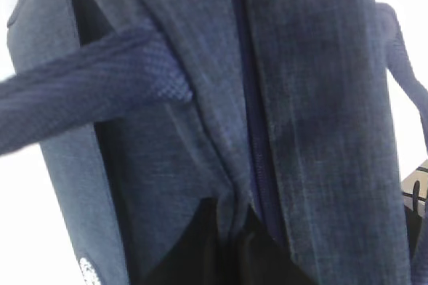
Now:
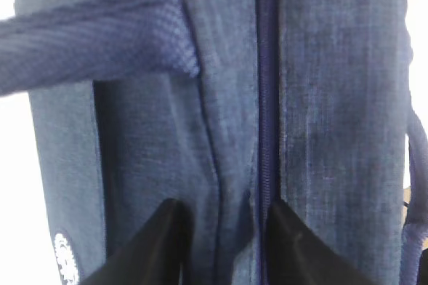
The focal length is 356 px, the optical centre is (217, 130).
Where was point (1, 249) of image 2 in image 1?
[43, 276]
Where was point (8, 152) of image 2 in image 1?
[34, 186]
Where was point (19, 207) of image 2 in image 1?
[53, 235]
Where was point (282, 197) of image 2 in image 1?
[278, 184]
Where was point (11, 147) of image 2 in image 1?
[37, 181]
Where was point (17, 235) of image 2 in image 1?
[55, 261]
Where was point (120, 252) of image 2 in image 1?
on the gripper
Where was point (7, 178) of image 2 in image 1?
[38, 210]
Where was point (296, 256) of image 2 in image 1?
on the gripper
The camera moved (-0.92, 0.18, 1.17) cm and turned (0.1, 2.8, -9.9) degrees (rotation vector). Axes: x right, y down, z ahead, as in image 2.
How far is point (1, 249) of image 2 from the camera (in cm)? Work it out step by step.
Same point in image 1: (43, 276)
Lens distortion: small
Without the rotation = (43, 276) rotated by (-0.1, -2.8, 9.9) degrees = (-3, 246)
Shift in x = -3 − 1 = -4 px, too small to triangulate
Depth by eye ≈ 25.3 cm
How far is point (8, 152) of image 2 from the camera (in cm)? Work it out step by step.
Same point in image 1: (34, 186)
Lens distortion: small
Without the rotation = (34, 186) rotated by (-0.1, -2.8, 9.9) degrees = (4, 153)
Shift in x = 4 − 8 = -4 px, too small to triangulate
Depth by eye ≈ 24.8 cm
